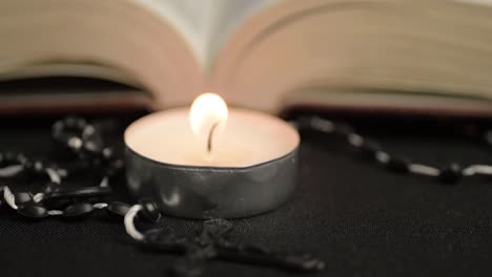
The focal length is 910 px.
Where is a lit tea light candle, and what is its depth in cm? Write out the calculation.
Location: (210, 161)
Endpoints: (126, 156), (294, 163)
Apparent span = √((294 - 126)² + (163 - 156)²) = 168 px
True span ≈ 3.8 cm
Distance from the camera = focal length × true span / apparent span = 910 × 3.8 / 168 = 20.6 cm
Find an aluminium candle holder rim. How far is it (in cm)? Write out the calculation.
Location: (211, 187)
Endpoints: (129, 185), (293, 187)
Apparent span = √((293 - 129)² + (187 - 185)²) = 164 px
True span ≈ 3.6 cm
Distance from the camera = focal length × true span / apparent span = 910 × 3.6 / 164 = 20.0 cm
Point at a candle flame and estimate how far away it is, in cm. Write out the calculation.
Location: (207, 115)
Endpoints: (207, 150), (212, 93)
Apparent span = √((212 - 207)² + (150 - 93)²) = 57 px
True span ≈ 1.3 cm
Distance from the camera = focal length × true span / apparent span = 910 × 1.3 / 57 = 20.8 cm
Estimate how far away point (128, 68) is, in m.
0.24
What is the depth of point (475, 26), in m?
0.24
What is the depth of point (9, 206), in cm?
20.4
